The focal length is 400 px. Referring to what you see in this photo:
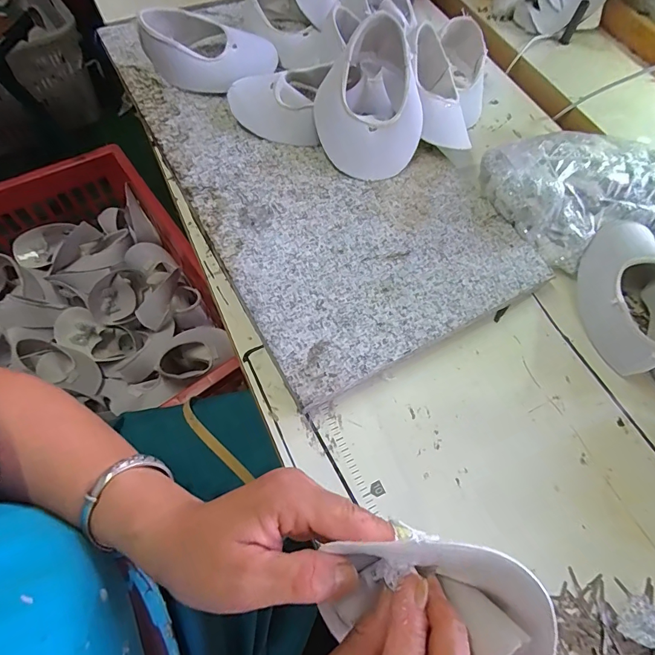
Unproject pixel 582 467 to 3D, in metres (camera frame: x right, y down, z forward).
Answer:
(0.227, 0.124, 0.354)

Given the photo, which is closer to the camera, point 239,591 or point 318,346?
point 239,591

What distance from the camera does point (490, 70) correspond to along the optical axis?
61.0cm

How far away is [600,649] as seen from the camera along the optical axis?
0.290 m

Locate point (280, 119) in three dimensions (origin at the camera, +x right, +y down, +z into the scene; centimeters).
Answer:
(-5.5, -24.2, 46.3)

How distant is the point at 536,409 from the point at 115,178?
3.159 ft

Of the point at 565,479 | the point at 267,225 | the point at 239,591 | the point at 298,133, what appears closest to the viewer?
the point at 239,591

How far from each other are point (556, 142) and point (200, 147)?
1.327 feet

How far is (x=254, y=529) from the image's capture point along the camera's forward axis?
19.6 cm

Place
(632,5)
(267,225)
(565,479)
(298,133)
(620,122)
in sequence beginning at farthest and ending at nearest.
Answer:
1. (632,5)
2. (620,122)
3. (298,133)
4. (267,225)
5. (565,479)

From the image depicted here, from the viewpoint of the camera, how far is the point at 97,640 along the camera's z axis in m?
0.197

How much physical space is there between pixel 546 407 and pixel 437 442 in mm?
114

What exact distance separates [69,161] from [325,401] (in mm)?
858

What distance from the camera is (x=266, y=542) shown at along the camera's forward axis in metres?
0.198

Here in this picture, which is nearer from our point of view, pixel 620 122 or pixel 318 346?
pixel 318 346

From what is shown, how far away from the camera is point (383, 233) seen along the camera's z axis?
1.385 ft

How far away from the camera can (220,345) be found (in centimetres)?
81.2

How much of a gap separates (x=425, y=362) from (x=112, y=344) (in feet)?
2.466

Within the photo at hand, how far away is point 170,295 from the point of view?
83.5 centimetres

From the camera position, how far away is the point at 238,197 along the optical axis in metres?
0.429

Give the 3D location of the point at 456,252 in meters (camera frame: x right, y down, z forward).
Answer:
(0.136, -0.078, 0.418)

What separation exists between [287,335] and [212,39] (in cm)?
45.5

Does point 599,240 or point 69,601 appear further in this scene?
point 599,240
